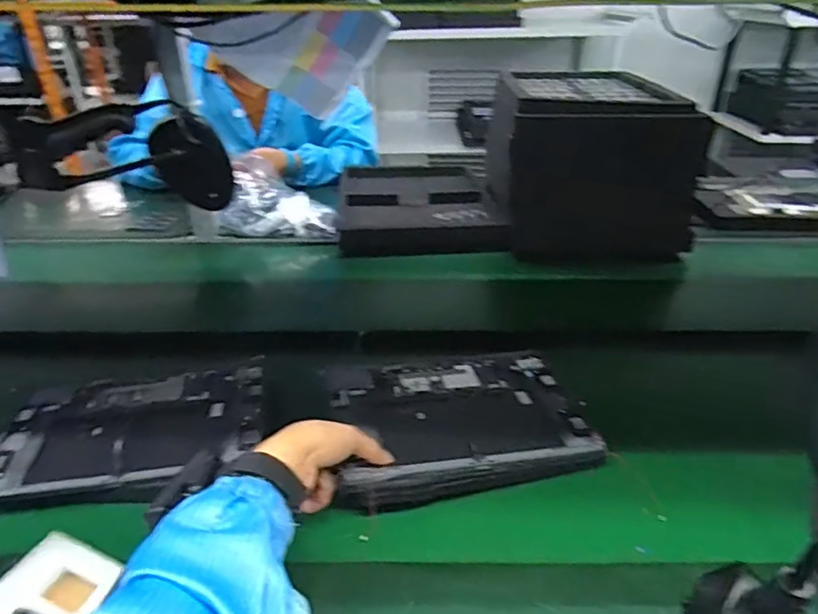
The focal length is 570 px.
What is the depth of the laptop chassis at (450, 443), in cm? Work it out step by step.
Edges: (338, 475), (607, 448)
Real span ~ 27.8 cm
Span in pixels = sqrt((607 - 338)**2 + (475 - 448)**2) = 270 px
Depth = focal length * real span / span in pixels = 570 * 27.8 / 270 = 58.7 cm
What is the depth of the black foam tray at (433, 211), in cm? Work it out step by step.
Edges: (338, 225), (506, 220)
Real span ~ 32.4 cm
Span in pixels = sqrt((506 - 338)**2 + (225 - 220)**2) = 168 px
Depth = focal length * real span / span in pixels = 570 * 32.4 / 168 = 109.9 cm
